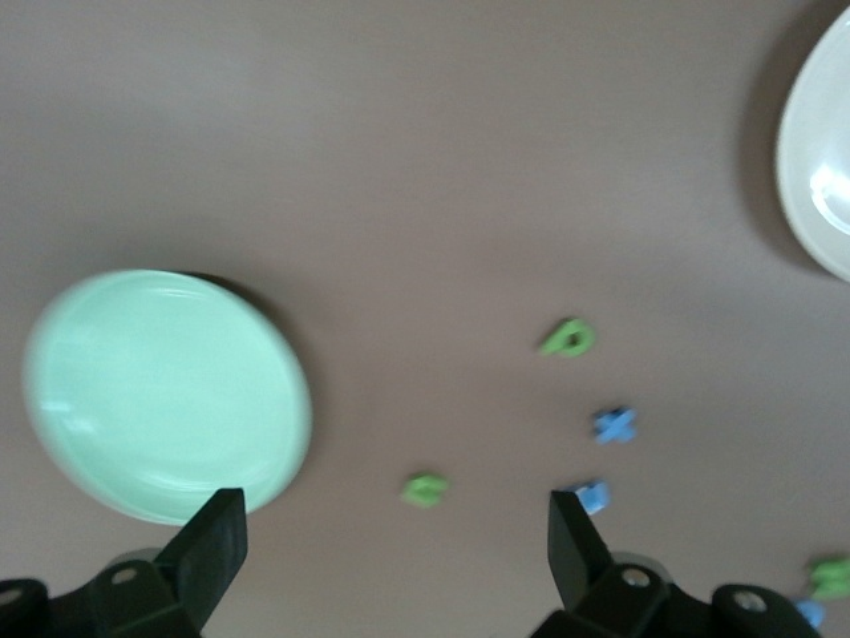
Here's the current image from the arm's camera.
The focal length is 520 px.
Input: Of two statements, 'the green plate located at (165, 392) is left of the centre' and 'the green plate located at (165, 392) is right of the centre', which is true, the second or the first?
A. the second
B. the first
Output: B
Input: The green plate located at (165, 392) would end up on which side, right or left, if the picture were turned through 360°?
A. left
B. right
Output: A
